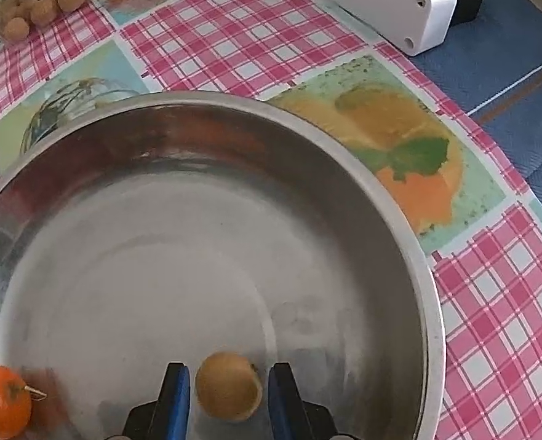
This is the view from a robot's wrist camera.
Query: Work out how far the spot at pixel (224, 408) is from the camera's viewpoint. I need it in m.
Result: Its depth is about 0.115 meters.
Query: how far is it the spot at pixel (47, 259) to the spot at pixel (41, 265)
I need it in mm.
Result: It's about 5 millimeters.
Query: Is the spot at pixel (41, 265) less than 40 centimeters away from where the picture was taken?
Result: Yes
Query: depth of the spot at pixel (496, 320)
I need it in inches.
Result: About 5.5 inches from the camera.
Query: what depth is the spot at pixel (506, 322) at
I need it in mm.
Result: Estimated at 140 millimeters.
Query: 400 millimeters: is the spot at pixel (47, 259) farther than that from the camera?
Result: No
